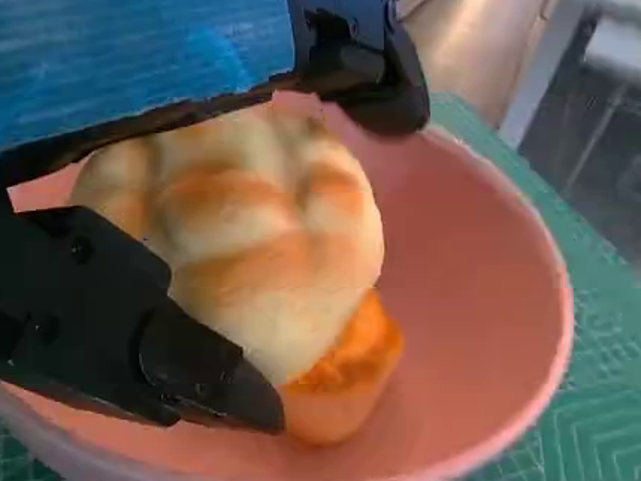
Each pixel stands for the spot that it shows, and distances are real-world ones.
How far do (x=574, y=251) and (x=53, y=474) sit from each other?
0.34 meters

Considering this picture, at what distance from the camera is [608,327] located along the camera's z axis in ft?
1.14

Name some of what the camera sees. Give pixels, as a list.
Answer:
- bowl (490, 315)
- orange bread (341, 377)
- roll (259, 233)

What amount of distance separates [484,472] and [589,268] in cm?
19.5

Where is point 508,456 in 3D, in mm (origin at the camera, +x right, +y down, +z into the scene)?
(83, 96, 259)

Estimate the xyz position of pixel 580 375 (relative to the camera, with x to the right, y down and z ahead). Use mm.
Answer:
(137, 71, 309)

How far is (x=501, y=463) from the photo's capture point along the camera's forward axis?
25.5 cm

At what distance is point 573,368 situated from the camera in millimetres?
313

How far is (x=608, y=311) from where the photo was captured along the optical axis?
1.178 ft

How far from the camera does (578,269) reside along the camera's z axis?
15.22 inches

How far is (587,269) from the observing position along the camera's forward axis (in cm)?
38.9

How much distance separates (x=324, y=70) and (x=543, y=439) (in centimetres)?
22.1

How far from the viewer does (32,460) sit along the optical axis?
0.695 ft

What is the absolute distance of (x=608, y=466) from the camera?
0.27 metres
